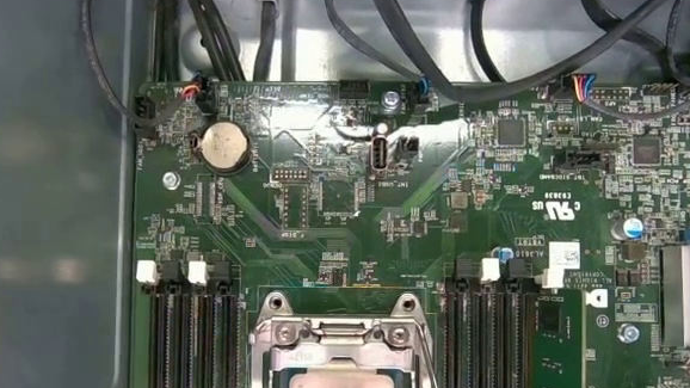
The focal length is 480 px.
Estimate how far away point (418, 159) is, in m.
0.203
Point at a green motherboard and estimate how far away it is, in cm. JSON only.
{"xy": [519, 217], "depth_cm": 20.1}
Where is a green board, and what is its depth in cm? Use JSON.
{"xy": [301, 226], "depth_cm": 20.3}
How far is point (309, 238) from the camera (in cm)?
20.2
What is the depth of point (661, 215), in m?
0.200
